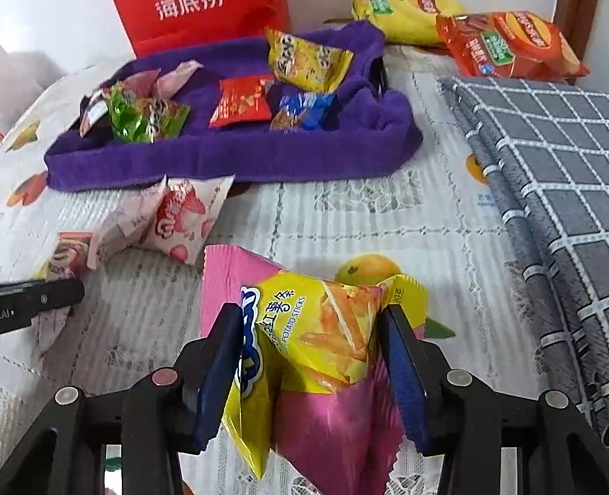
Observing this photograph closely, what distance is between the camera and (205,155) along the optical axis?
0.23 m

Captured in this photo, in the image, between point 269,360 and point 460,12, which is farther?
point 460,12

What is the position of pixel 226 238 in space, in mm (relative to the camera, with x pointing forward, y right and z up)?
(224, -52, 6)

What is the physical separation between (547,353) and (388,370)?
0.367ft

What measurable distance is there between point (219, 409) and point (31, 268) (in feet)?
0.86

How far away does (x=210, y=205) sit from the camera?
22.5 centimetres

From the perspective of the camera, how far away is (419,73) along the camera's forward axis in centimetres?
32.6

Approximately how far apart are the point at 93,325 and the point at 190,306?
0.07 meters

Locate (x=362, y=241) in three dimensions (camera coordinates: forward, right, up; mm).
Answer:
(211, 36, 4)

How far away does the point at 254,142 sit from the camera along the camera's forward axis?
0.22m

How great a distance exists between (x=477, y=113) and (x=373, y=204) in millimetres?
113

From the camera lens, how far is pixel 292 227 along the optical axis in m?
0.22

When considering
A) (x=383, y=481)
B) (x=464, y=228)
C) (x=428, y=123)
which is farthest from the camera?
(x=428, y=123)

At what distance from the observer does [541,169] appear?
7.28 inches

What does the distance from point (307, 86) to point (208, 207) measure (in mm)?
159

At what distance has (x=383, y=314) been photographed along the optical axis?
0.355 ft

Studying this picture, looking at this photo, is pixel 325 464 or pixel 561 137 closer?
pixel 325 464

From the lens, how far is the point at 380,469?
90 mm

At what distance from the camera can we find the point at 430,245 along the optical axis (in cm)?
20.2

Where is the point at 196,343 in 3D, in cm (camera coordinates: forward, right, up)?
(9.0, -3.0, -2.7)

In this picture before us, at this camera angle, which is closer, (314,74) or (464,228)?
(464,228)

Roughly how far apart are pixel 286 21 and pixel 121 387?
0.48 metres

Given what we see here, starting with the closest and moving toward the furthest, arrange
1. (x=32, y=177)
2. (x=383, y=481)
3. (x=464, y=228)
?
(x=383, y=481) < (x=464, y=228) < (x=32, y=177)
